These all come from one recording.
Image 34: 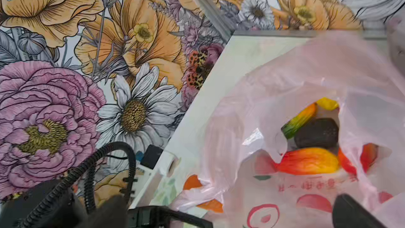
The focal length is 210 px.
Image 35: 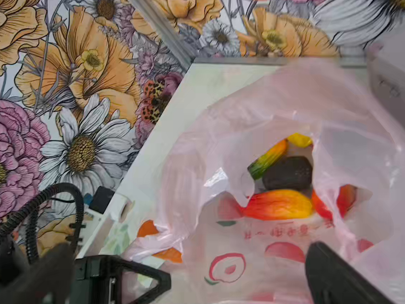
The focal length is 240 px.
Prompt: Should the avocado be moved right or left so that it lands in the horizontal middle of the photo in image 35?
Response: left

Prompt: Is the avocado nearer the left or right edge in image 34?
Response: right

